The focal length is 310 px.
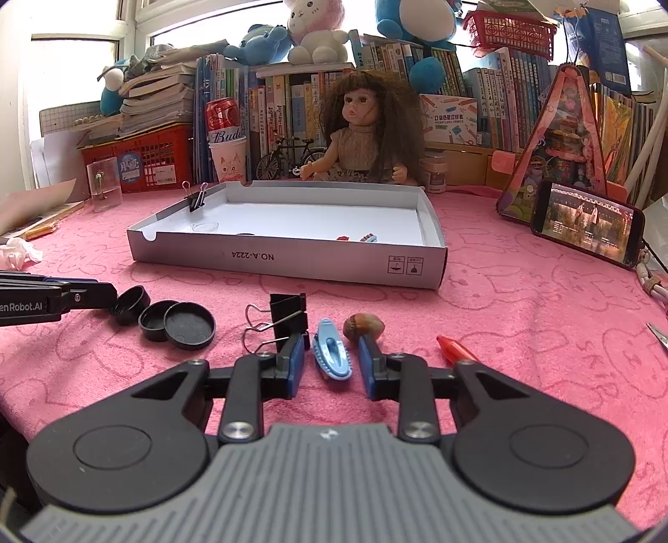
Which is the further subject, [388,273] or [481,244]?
[481,244]

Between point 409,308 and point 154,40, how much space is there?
3.776ft

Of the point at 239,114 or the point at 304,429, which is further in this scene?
the point at 239,114

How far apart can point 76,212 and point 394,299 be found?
0.704 metres

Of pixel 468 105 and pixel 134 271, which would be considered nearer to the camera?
pixel 134 271

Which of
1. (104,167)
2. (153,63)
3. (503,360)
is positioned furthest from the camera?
(153,63)

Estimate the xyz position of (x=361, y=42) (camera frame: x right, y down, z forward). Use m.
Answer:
(0.066, -0.474, 0.537)

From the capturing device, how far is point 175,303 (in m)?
0.199

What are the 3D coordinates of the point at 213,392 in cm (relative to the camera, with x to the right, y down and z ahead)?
(-3.6, 3.9, 8.5)

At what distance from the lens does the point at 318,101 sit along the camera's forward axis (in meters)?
0.593

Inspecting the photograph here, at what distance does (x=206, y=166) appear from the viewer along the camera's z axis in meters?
0.648

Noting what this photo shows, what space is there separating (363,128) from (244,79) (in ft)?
0.998

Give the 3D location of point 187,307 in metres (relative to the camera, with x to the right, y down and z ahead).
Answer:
(-0.095, 0.028, 0.192)

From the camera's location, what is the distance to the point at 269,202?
1.539 feet

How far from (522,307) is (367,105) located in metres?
0.404

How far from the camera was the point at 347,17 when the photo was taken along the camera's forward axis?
1.860 feet

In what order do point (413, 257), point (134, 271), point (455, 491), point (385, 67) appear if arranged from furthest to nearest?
point (385, 67) > point (134, 271) > point (413, 257) > point (455, 491)

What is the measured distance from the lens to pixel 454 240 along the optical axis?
33.3 centimetres

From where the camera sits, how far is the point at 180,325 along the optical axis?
0.594ft

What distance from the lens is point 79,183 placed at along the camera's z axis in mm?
650

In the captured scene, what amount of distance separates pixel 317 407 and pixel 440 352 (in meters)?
0.082

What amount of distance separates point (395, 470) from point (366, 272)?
199mm

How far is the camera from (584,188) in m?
0.319
